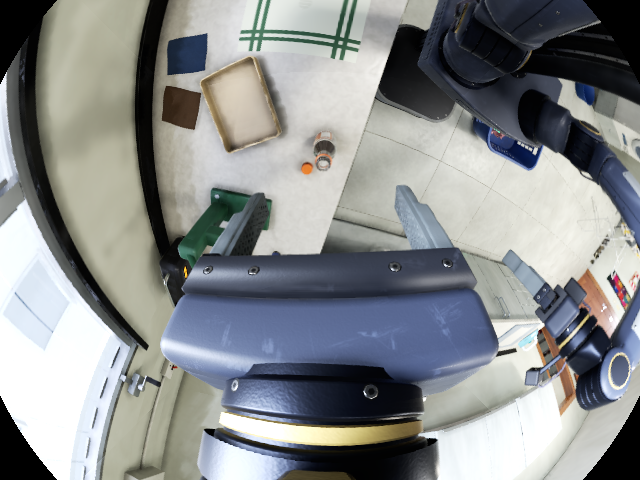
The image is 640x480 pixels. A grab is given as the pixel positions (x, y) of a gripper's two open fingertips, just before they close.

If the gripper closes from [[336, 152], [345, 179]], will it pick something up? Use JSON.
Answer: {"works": false, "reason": "slips"}

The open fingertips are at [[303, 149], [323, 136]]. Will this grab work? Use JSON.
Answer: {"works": false, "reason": "misses"}

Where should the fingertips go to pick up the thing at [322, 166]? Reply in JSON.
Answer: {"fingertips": [[310, 157], [337, 160]]}

